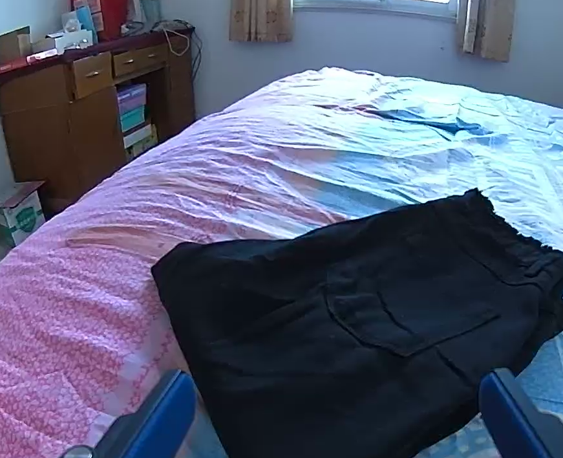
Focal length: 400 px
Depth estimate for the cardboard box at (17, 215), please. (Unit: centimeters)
150.7 cm
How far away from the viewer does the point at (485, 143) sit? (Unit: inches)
25.9 in
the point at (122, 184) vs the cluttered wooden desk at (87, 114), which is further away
The cluttered wooden desk at (87, 114)
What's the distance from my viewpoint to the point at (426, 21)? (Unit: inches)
74.1 in
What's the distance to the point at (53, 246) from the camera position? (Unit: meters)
0.373 m
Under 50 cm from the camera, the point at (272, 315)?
Yes
